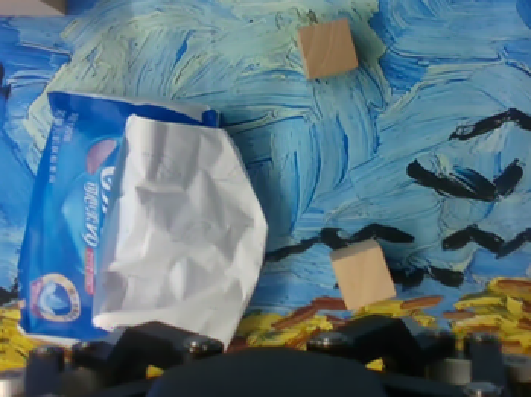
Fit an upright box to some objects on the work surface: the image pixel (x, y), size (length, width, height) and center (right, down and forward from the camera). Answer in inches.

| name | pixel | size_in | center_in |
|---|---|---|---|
| wooden cube | [361, 269] | [1.3, 1.1, 1.2] | [2.2, 1.7, 16.4] |

